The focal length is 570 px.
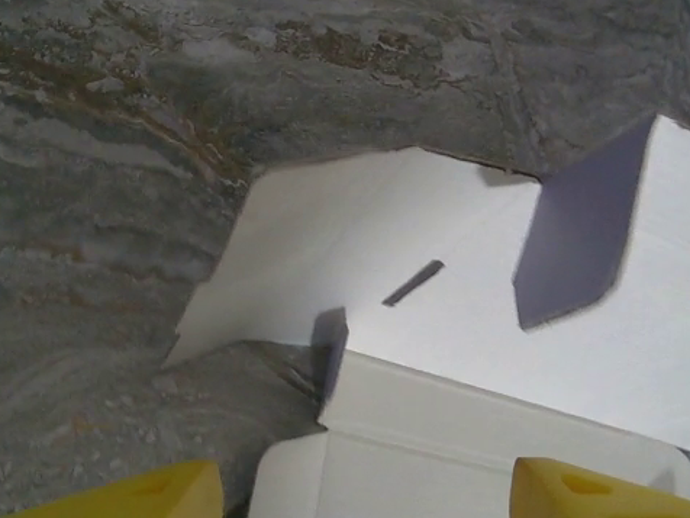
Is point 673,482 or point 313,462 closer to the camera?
point 313,462

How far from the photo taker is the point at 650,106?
0.476m

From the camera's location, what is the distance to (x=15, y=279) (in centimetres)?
22.2

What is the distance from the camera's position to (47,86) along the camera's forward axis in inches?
10.13

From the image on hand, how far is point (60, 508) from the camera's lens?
0.072 metres

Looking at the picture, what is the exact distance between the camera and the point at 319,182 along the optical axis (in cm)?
14.3

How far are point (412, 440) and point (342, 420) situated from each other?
37mm

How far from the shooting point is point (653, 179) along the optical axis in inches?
5.64

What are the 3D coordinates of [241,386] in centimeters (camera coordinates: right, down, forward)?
(-4.4, 5.5, 24.3)

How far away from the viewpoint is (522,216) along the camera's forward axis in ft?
0.549

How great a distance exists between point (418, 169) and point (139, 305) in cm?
14.4

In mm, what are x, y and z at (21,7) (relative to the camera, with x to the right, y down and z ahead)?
(-149, -115, 266)

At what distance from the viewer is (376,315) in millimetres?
234

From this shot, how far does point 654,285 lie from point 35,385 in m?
0.225

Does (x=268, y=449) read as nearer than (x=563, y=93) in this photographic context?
Yes

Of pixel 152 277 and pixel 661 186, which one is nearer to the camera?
pixel 661 186

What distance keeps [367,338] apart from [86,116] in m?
0.162

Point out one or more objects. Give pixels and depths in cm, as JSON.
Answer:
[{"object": "box panel", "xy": [495, 348], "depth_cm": 25.3}]
